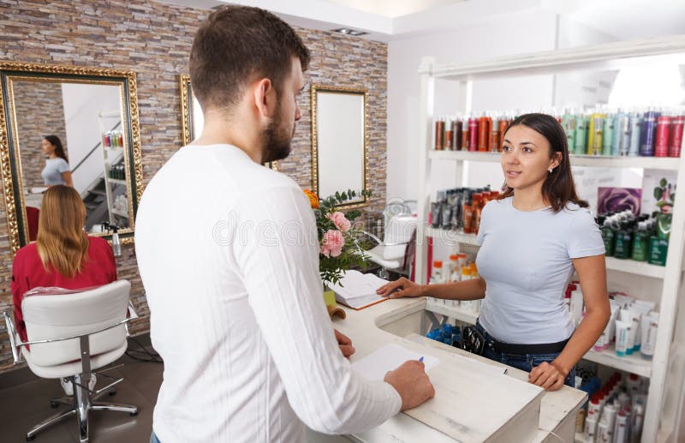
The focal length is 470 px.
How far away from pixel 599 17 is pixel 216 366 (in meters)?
4.84

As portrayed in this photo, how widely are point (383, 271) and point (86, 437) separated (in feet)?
6.02

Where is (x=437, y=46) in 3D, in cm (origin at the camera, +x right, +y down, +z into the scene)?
(97, -178, 473)

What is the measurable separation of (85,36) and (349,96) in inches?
98.6

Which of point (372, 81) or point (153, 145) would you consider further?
point (372, 81)

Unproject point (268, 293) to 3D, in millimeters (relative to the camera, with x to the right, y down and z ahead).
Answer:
(-102, 99, 640)

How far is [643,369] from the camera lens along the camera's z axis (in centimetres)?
186

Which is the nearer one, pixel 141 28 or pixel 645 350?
pixel 645 350

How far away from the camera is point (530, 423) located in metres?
1.03

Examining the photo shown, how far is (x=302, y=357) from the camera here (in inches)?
25.6

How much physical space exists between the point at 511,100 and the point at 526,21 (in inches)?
26.3

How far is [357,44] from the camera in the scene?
4.86 metres

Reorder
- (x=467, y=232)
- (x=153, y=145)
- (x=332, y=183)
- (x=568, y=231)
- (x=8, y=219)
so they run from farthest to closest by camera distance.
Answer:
(x=332, y=183), (x=153, y=145), (x=8, y=219), (x=467, y=232), (x=568, y=231)

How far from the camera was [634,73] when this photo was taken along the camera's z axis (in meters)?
4.98

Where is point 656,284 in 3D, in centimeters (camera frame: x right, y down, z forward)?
(139, 28, 206)

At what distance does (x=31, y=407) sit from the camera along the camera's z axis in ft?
9.33

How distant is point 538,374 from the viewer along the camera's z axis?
129cm

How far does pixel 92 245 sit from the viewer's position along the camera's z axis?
2.68m

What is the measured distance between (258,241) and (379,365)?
66 cm

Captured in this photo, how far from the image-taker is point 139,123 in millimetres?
3465

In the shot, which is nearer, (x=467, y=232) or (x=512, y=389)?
(x=512, y=389)

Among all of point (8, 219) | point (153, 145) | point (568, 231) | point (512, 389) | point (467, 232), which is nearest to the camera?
point (512, 389)

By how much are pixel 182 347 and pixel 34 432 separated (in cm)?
241
